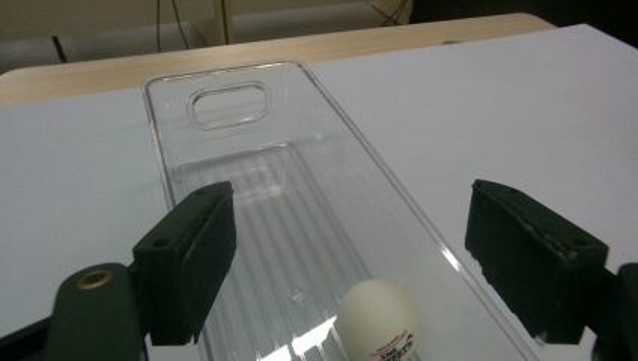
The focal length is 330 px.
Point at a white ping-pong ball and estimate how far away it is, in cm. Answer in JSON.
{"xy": [378, 324], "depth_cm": 14.5}
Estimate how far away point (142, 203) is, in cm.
22.0
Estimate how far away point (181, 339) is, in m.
0.068
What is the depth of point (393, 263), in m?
0.200
